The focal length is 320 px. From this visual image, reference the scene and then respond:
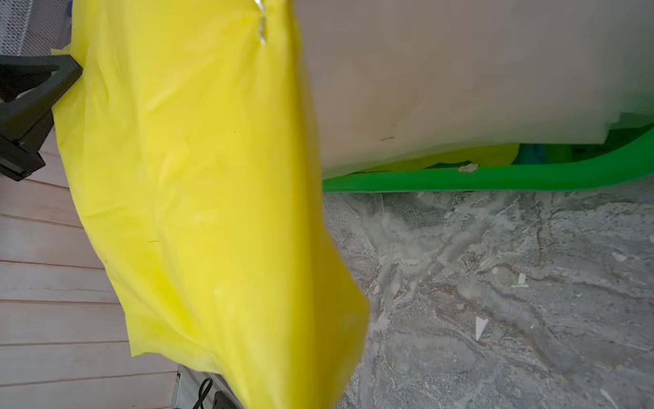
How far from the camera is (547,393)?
241 mm

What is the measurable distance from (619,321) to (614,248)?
0.149 ft

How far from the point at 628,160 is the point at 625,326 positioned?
11.8cm

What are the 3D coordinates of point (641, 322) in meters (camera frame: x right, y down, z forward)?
(0.200, 0.071, 0.215)

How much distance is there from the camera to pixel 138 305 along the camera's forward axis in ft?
0.67

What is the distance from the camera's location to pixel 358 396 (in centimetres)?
36.0

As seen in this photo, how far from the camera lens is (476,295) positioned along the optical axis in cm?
29.1

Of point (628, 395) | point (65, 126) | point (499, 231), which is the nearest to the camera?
point (628, 395)

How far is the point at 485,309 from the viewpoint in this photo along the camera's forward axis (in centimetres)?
28.3

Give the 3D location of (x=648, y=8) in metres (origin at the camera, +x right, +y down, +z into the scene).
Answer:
(0.154, -0.087, 0.170)

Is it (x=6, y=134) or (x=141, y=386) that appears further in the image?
(x=141, y=386)

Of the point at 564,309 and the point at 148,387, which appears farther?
the point at 148,387

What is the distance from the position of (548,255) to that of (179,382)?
781 millimetres

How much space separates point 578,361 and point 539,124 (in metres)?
0.16

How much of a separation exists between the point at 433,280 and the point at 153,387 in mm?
707

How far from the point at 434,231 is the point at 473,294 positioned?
68 millimetres

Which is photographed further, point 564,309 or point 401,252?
point 401,252

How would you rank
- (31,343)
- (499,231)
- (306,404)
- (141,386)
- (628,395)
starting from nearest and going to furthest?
(306,404), (628,395), (499,231), (31,343), (141,386)

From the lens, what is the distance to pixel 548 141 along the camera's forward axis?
190mm

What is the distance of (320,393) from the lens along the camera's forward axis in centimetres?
7.3

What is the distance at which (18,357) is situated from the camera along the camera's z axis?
0.55 m

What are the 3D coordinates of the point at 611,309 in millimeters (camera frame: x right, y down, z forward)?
(191, 67, 227)

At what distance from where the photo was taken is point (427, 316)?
1.051 ft
